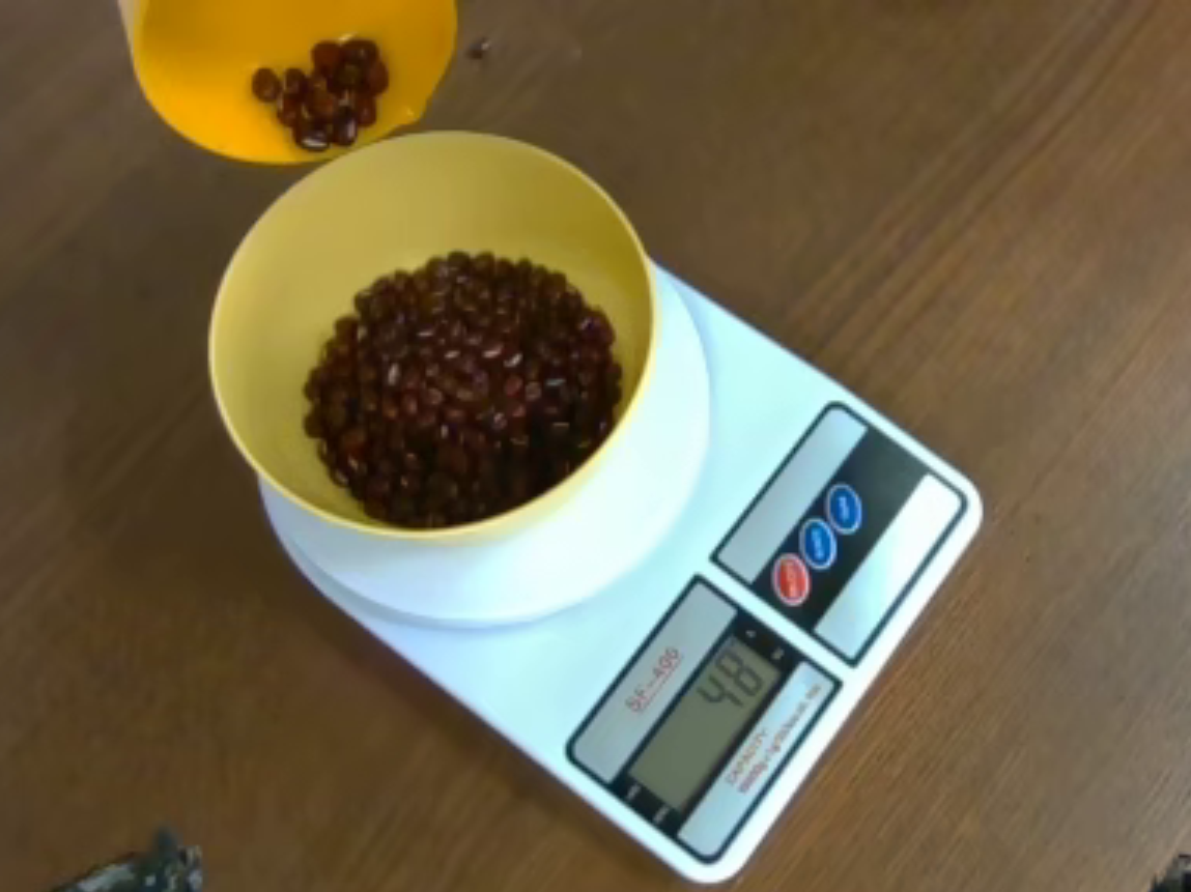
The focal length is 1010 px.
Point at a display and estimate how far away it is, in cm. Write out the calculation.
Pixel: (726, 697)
Opposite edges: (654, 792), (756, 654)
Size in pixels = sqrt((756 - 654)^2 + (792 - 654)^2) = 172 px
True size ≈ 5.1 cm
Distance = focal length * true size / size in pixels = 1010 * 5.1 / 172 = 29.9 cm
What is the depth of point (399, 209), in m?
0.30
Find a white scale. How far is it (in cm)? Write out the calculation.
Pixel: (663, 635)
Opposite edges: (475, 712), (759, 334)
Size in pixels = sqrt((759 - 475)^2 + (712 - 334)^2) = 473 px
True size ≈ 15.2 cm
Distance = focal length * true size / size in pixels = 1010 * 15.2 / 473 = 32.5 cm
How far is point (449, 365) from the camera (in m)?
0.30
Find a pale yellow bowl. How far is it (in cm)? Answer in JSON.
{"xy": [443, 191], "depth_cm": 29.9}
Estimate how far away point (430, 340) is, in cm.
30.5
